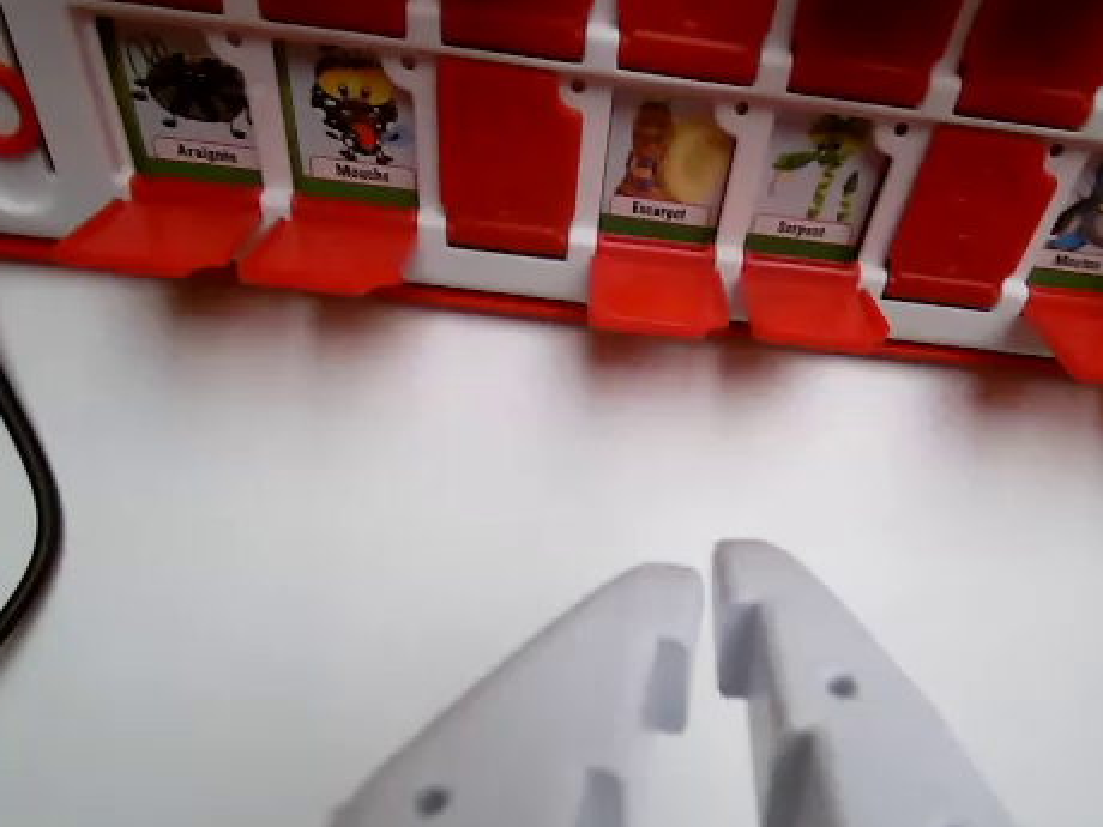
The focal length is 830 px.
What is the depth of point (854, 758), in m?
0.07
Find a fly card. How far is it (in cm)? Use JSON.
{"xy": [358, 123], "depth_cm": 16.5}
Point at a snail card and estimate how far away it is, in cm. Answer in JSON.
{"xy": [667, 164], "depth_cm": 17.0}
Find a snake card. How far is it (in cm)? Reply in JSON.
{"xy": [816, 183], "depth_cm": 17.3}
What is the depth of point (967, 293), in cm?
18.1
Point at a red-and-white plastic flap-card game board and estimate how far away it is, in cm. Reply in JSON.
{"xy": [567, 269], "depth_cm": 17.8}
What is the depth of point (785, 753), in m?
0.07
